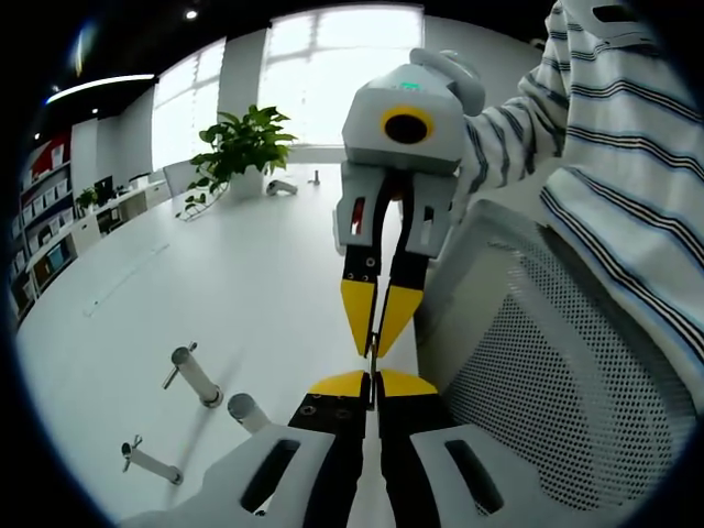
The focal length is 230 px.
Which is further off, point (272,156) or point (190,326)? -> point (272,156)
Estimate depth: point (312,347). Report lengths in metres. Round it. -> approx. 0.24 m
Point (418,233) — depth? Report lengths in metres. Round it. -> approx. 0.14 m
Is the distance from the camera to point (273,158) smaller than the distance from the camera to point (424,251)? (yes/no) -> no
